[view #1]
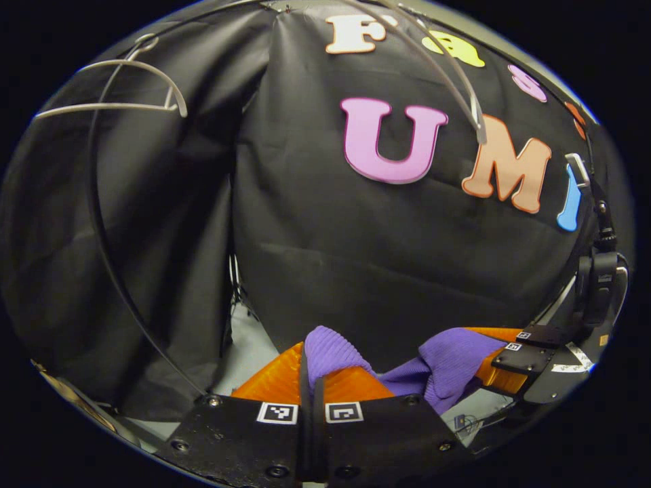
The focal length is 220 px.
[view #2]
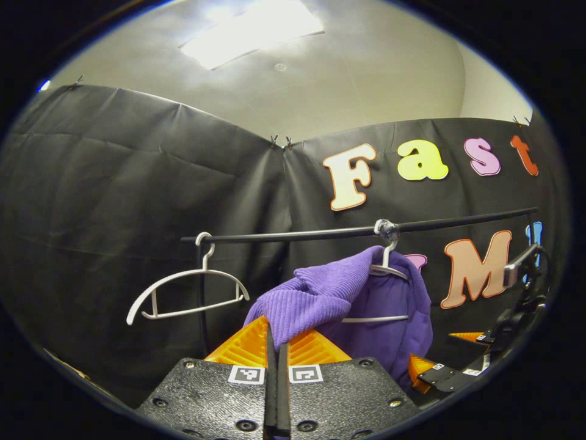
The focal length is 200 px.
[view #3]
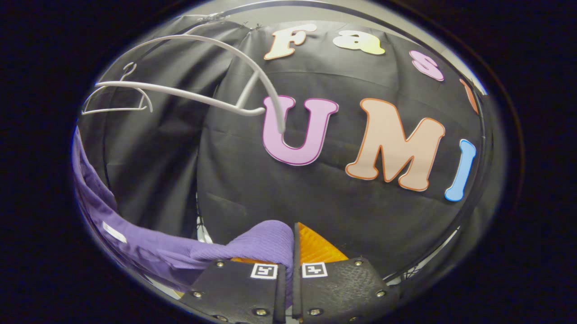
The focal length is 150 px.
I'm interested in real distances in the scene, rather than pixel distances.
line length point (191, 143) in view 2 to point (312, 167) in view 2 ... 603 millimeters
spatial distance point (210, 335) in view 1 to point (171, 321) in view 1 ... 191 millimeters
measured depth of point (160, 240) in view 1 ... 443 millimeters
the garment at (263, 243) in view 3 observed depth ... 92 millimeters
